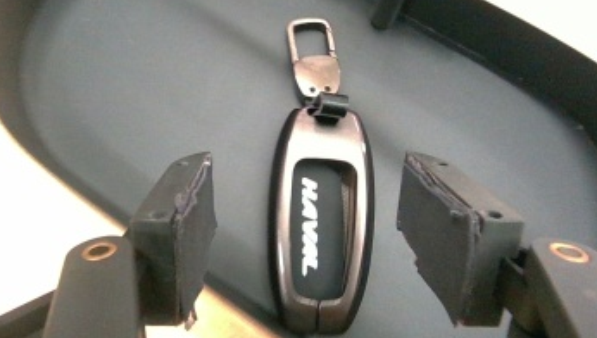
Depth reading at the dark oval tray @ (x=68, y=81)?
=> About 168 millimetres
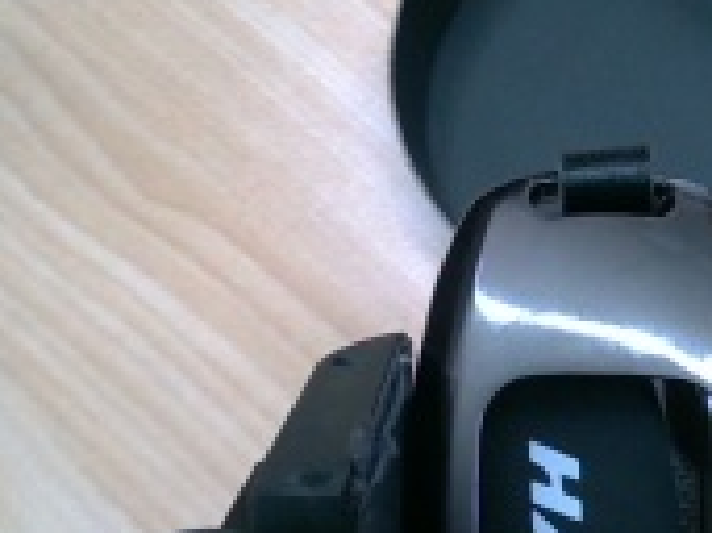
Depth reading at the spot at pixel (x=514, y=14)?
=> About 267 millimetres
